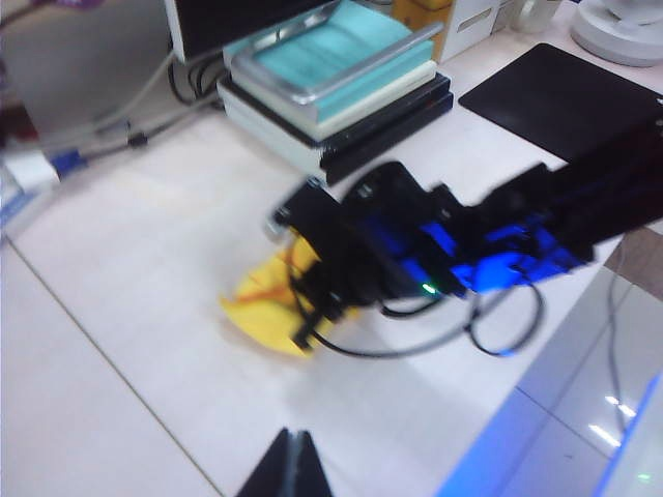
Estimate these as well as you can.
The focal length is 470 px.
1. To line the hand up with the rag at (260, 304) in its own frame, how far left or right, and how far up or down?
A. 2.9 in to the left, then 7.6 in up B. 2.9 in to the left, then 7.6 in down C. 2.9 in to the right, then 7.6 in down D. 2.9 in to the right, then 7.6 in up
B
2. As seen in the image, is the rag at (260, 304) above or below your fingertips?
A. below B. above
B
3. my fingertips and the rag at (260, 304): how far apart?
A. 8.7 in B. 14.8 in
B
